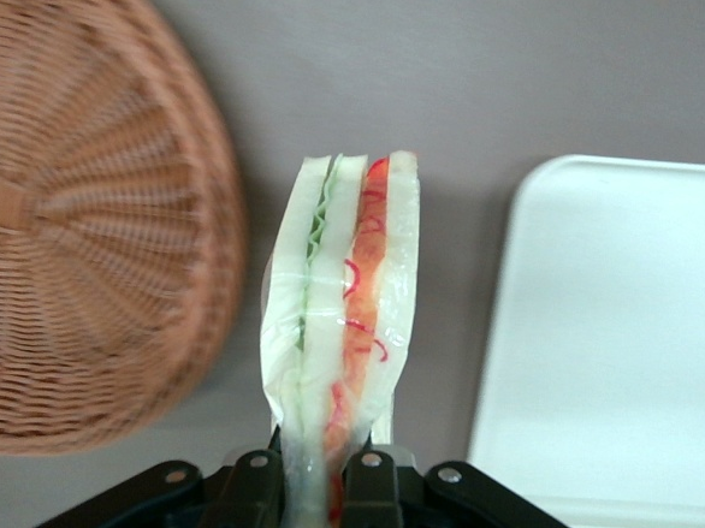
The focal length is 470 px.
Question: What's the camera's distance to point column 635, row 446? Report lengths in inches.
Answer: Close to 12.7 inches.

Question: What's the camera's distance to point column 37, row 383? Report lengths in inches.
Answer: Close to 12.0 inches.

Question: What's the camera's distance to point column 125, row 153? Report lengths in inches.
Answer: Close to 10.5 inches.

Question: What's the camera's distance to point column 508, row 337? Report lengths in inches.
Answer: Close to 12.0 inches.

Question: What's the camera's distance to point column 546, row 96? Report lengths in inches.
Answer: Close to 10.3 inches.

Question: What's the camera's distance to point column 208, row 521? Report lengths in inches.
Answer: Close to 3.4 inches.

